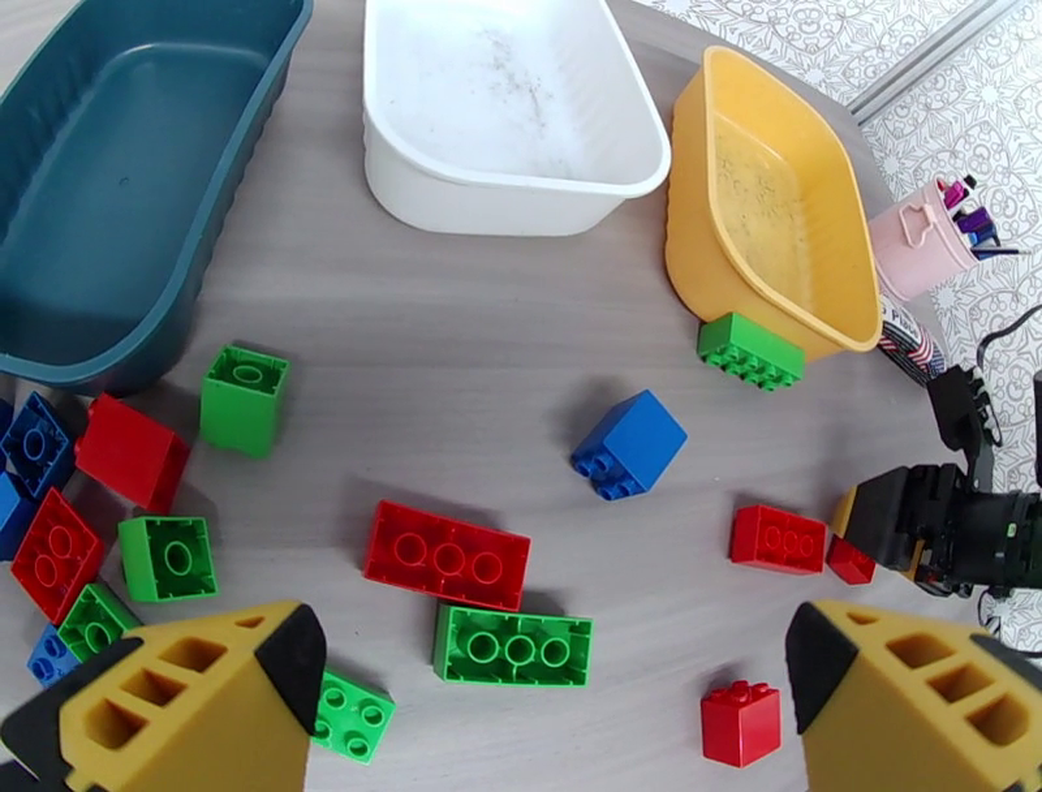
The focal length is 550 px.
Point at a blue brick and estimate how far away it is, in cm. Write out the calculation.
Location: (627, 452)
Opposite edges: (595, 489), (665, 409)
Span in the image = √((665 − 595)² + (489 − 409)²) = 106 px
True span ≈ 5.2 cm
Depth = focal length × true span ÷ span in the image = 550 × 5.2 ÷ 106 = 27.0 cm
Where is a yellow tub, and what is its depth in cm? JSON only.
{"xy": [765, 227], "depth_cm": 38.9}
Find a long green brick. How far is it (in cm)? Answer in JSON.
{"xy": [482, 648], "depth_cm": 20.5}
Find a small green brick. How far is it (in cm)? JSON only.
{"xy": [244, 383], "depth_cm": 19.3}
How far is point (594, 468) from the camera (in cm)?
25.5
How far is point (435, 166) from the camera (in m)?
0.206
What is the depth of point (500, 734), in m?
0.209
